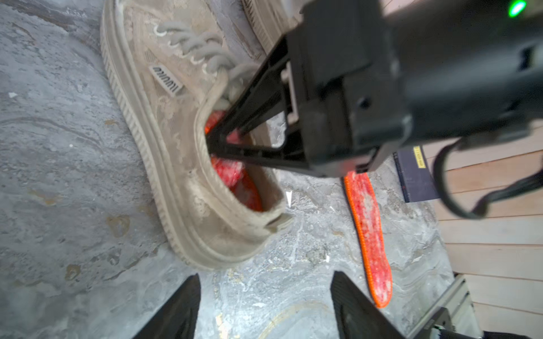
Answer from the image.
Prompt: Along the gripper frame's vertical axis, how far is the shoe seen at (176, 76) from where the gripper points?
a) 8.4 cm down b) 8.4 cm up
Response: b) 8.4 cm up

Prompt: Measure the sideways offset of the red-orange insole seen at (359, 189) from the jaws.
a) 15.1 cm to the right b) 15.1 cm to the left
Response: a) 15.1 cm to the right

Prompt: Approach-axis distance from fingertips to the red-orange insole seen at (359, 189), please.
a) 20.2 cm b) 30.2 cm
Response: a) 20.2 cm

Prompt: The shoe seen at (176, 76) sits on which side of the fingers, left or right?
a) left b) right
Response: a) left

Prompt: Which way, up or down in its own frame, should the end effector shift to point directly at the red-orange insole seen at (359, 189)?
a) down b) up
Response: a) down

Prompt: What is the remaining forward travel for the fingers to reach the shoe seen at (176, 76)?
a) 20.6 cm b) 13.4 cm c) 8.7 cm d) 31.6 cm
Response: c) 8.7 cm

